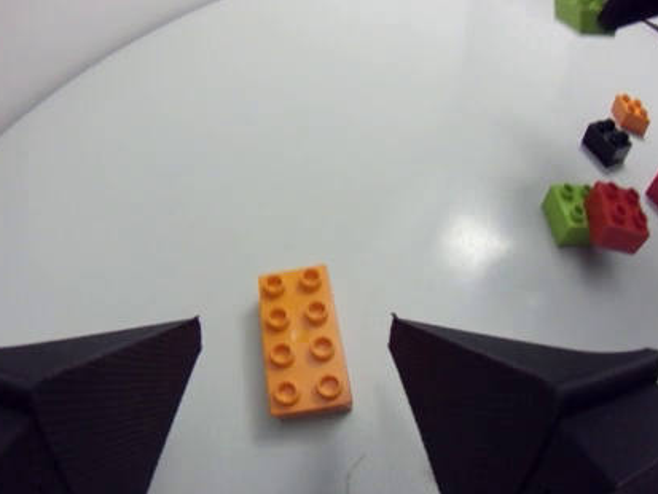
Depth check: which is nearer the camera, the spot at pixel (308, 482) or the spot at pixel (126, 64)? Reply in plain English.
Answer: I'd say the spot at pixel (308, 482).
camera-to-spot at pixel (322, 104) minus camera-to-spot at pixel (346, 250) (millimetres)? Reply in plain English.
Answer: It's 77 mm farther away.
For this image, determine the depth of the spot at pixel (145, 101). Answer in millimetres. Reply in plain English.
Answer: Estimated at 300 mm.
